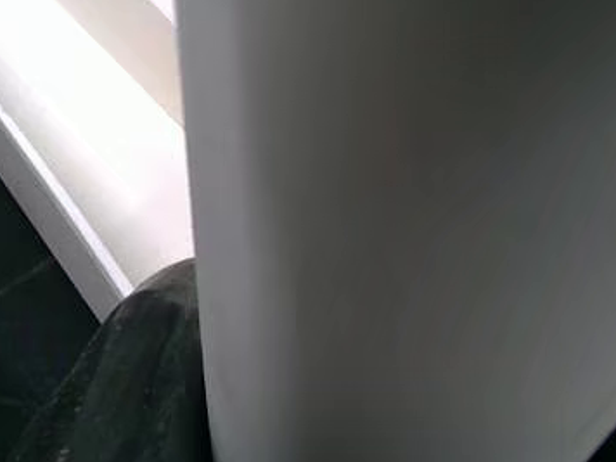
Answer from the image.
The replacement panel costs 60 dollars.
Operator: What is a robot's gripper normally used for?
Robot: Grasping and holding things
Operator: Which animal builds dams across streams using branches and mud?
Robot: A beaver
Operator: For this image, is the spot near column 435, row 146 less than 3.6 cm away from the camera? Write 1 for yes and 0 for no.
Robot: 0
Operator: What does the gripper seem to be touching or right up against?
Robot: A smooth grey surface
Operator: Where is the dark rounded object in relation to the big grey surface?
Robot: The dark rounded object is next to the grey surface, on its left.
Operator: Say how far the spot near column 435, row 146 is from point column 194, row 369.
Robot: 3.0 cm
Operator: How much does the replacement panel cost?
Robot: 60 dollars
